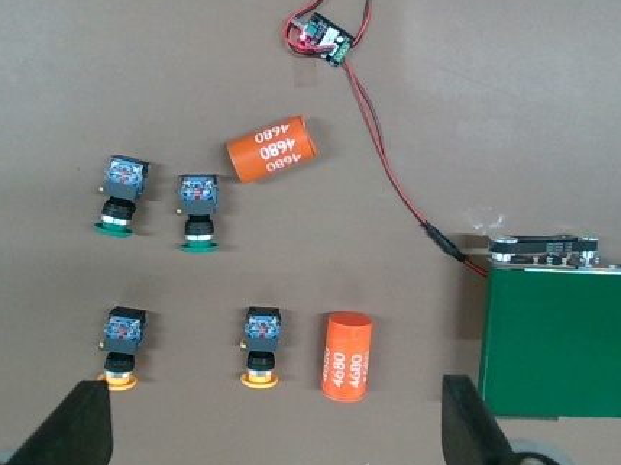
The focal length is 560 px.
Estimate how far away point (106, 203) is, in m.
0.557
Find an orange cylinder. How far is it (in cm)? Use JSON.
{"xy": [280, 145], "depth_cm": 54.3}
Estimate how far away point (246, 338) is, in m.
0.576
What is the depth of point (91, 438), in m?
0.137
